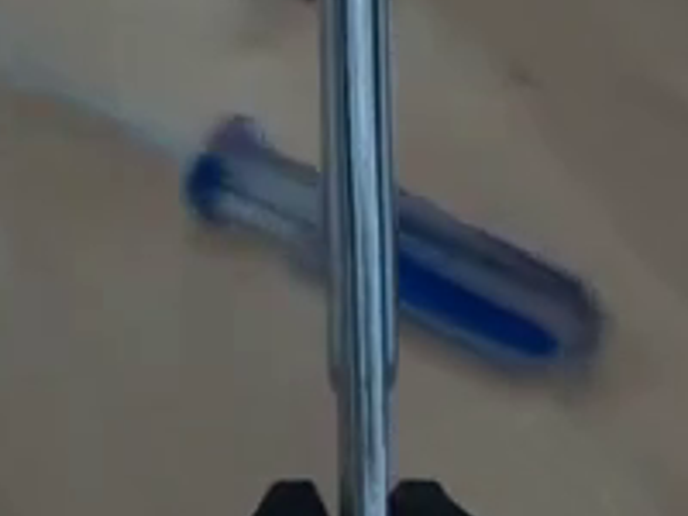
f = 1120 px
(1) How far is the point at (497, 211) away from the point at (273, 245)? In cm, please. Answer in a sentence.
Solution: The point at (497, 211) and the point at (273, 245) sit about 5.5cm from each other.
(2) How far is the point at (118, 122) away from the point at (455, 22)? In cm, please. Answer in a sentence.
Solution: The point at (118, 122) and the point at (455, 22) sit about 9.7cm from each other.
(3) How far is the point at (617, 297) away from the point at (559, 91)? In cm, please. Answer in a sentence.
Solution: The point at (617, 297) and the point at (559, 91) sit about 6.4cm from each other.
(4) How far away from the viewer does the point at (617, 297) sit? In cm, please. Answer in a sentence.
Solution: From the viewpoint of this photo, the point at (617, 297) is 26.3cm away.
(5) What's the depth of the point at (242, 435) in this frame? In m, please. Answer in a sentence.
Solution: The point at (242, 435) lies at roughly 0.229m from the camera.
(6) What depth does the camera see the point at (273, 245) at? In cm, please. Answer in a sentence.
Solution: The point at (273, 245) has a depth from the camera of 25.9cm.
